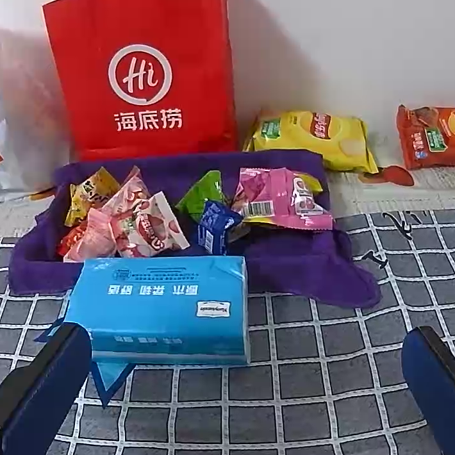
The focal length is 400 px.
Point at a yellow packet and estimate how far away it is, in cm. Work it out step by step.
Position in the image: (336, 139)
Edges: (253, 131), (368, 147)
Apparent span = sqrt((368 - 253)^2 + (147 - 131)^2) = 116 px
True span ≈ 16.6 cm
Depth = focal length * true span / apparent span = 400 * 16.6 / 116 = 57.2 cm
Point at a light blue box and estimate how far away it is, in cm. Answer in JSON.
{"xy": [159, 309], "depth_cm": 30.7}
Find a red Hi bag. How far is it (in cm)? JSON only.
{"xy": [141, 49], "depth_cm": 44.3}
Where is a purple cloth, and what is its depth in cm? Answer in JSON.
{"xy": [308, 263], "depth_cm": 36.7}
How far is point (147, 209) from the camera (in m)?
0.42
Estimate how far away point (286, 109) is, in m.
0.62
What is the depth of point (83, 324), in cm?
29.9
